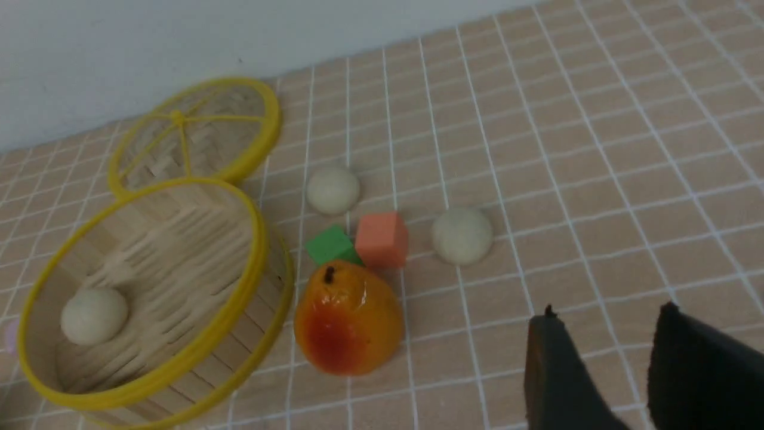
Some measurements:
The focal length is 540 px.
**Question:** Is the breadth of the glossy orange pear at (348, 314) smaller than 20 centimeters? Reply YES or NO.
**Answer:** YES

